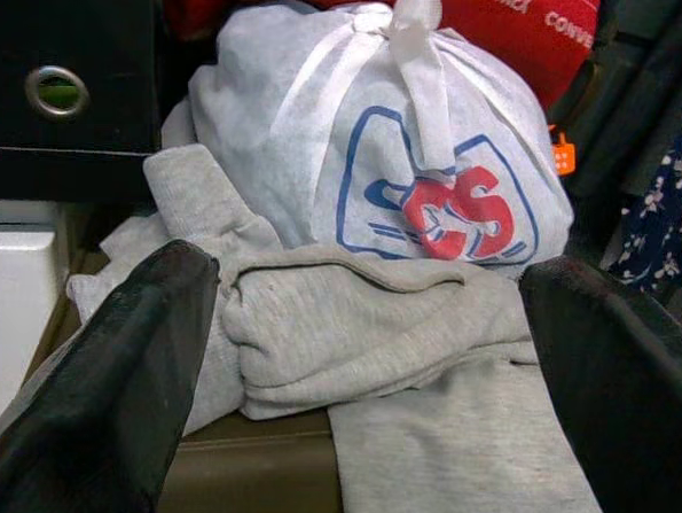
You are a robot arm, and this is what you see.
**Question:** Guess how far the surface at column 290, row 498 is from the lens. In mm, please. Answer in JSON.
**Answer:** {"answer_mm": 217}

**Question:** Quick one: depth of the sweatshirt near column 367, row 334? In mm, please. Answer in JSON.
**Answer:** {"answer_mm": 218}

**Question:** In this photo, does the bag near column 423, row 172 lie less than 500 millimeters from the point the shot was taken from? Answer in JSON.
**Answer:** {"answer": true}

